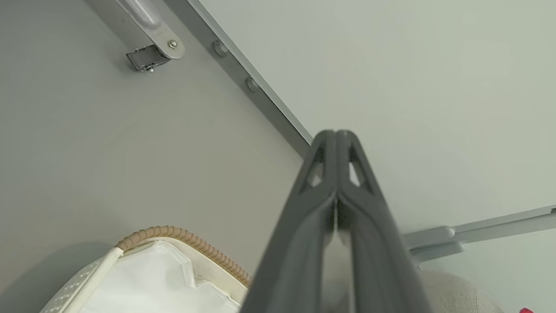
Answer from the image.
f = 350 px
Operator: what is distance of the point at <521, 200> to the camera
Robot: About 72.6 cm.
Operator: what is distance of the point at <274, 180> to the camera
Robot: About 76.6 cm.
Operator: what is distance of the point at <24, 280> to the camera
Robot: About 42.4 cm.
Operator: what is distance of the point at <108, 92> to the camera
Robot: About 55.2 cm.
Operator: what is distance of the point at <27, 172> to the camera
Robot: About 45.3 cm.
